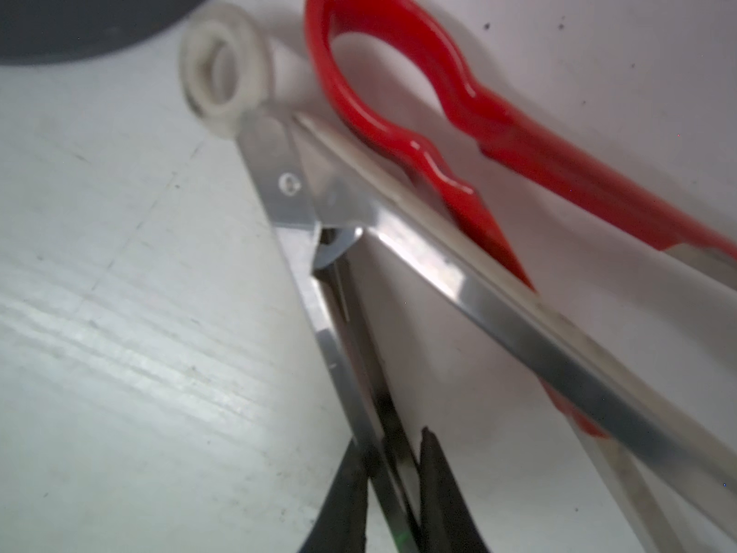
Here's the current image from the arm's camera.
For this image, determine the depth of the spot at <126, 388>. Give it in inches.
3.5 inches, roughly.
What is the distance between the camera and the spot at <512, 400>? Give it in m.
0.100 meters or so.
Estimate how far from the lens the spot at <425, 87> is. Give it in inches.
Roughly 3.2 inches.
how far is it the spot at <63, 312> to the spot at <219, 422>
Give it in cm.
Roughly 4.6 centimeters in a straight line.
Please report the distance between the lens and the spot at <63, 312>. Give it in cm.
8.4 centimeters.
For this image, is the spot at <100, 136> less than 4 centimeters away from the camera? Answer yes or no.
No.
